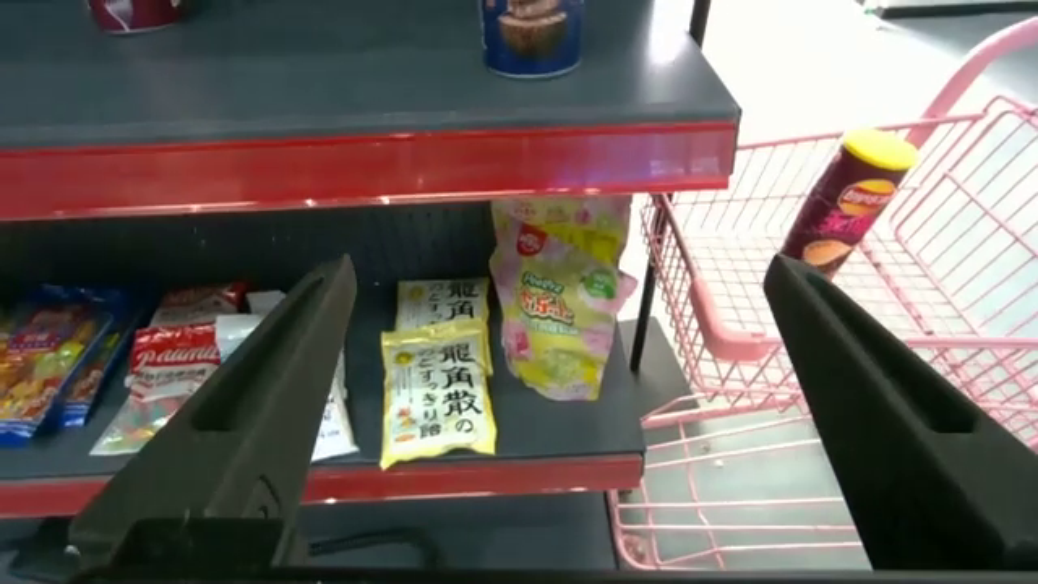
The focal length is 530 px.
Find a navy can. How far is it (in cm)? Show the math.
Pixel: (531, 26)
Edge pixels: (484, 38), (579, 38)
Apparent size = 579 - 484 = 95 px
True size ≈ 6.0 cm
Depth = focal length × true size / apparent size = 530 × 6.0 / 95 = 33.5 cm
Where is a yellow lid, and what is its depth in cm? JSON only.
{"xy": [878, 146], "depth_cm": 51.6}
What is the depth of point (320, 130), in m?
0.300
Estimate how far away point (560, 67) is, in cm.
33.8
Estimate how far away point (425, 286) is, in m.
0.749
